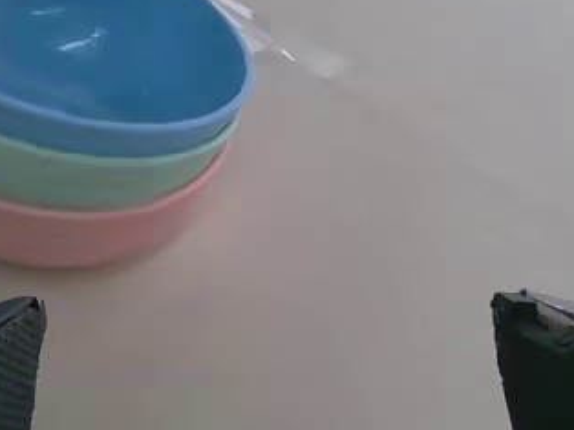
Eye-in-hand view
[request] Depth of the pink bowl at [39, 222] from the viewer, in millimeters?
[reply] 234 millimeters
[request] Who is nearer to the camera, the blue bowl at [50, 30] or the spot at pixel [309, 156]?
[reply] the blue bowl at [50, 30]
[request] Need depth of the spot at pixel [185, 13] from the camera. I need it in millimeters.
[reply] 305 millimeters
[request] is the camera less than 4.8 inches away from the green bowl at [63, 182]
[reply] nope
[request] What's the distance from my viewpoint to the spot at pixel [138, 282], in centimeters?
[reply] 28.2 centimeters
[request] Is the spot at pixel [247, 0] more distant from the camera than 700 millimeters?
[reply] nope
